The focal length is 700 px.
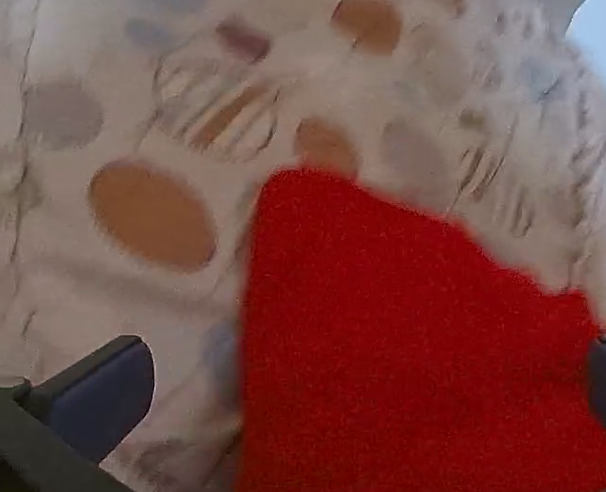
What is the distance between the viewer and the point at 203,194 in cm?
33.9

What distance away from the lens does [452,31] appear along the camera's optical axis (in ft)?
1.92

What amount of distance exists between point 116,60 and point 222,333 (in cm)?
16.9

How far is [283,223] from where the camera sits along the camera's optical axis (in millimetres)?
338

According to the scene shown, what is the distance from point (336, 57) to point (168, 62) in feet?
0.47

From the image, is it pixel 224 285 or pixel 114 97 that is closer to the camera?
pixel 224 285

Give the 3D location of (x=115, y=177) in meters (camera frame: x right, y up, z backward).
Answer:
(-0.086, 0.030, -0.314)

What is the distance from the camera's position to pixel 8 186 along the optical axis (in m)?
0.27

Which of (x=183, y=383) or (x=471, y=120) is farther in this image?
(x=471, y=120)

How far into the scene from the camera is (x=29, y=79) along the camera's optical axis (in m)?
0.32

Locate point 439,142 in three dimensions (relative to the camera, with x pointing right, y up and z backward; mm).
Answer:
(100, 75, -505)

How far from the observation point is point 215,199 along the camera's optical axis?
34.1 cm

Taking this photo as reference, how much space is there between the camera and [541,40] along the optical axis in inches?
28.26

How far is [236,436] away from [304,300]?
7.3 cm

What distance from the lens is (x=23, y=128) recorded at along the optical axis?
29.9 cm

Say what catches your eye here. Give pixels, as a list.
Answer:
- red garment (400, 372)

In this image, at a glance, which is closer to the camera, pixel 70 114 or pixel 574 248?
pixel 70 114

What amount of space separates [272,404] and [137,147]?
144 mm
